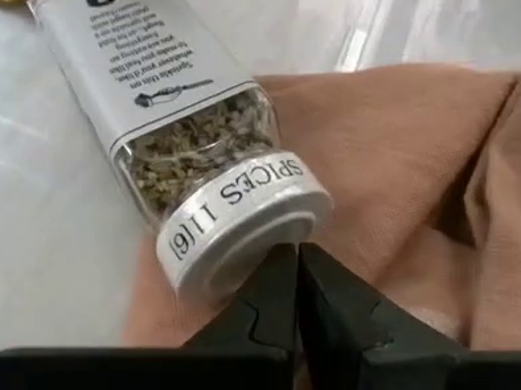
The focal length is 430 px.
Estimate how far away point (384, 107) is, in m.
0.15
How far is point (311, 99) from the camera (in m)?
0.15
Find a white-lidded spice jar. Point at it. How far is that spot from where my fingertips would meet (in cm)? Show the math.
Where the fingertips would meet: at (299, 265), depth ≈ 11.0 cm
White-lidded spice jar: at (232, 198), depth ≈ 9.4 cm
Ahead = object depth - fingertip depth = 9.4 - 11.0 = -1.6 cm
Right of the fingertips ≈ -1.6 cm
Down from the fingertips ≈ -1.7 cm
Distance = √(ahead² + right² + down²) = √((-1.6)² + (-1.6)² + (-1.7)²) = 2.8 cm
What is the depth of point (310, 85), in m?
0.15
